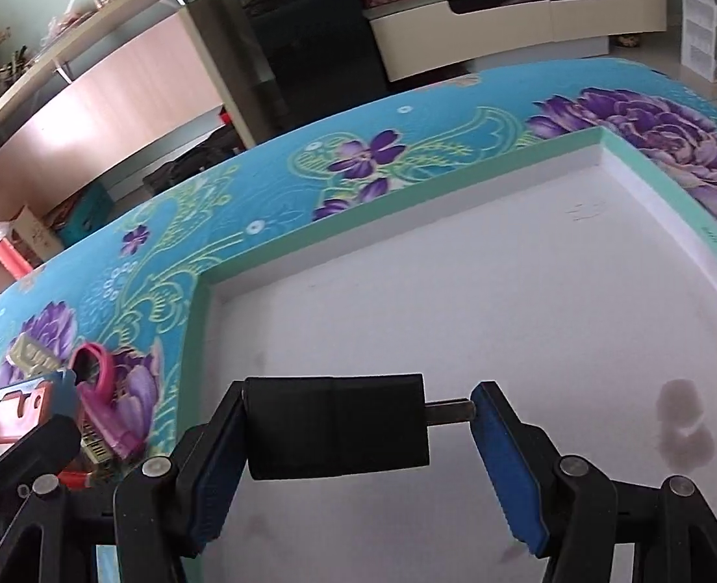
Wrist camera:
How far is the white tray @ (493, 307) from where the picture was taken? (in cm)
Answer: 19cm.
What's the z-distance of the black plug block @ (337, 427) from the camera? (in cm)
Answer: Somewhere near 10cm.
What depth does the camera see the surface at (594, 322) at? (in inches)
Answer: 7in, roughly.
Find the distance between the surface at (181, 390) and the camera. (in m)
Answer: About 0.19m.
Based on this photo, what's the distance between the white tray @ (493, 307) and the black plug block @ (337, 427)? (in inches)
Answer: Just about 5in.
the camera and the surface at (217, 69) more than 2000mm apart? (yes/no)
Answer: no
